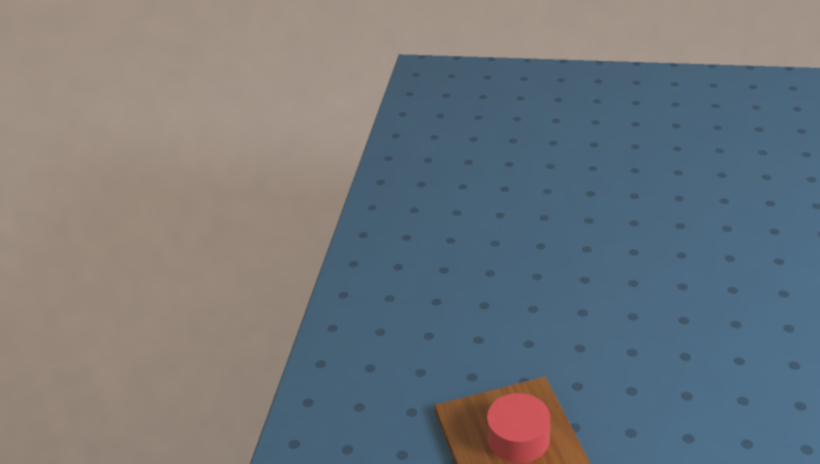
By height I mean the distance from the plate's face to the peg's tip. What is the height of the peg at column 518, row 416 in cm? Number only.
2.5

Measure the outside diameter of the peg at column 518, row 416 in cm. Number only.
4.8

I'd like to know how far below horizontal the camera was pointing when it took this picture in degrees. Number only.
39

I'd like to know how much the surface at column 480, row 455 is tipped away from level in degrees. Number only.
0

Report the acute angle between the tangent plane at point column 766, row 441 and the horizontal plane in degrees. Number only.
0

